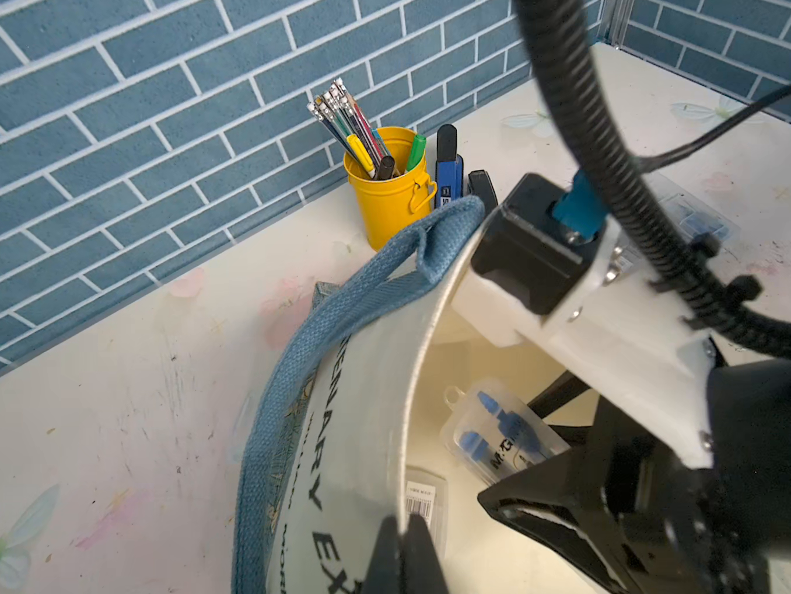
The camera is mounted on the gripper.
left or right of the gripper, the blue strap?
I'm going with right.

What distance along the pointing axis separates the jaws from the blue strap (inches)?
Close to 2.6 in.

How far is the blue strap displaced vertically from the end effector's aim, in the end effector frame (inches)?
That's 1.8 in up, gripper frame.

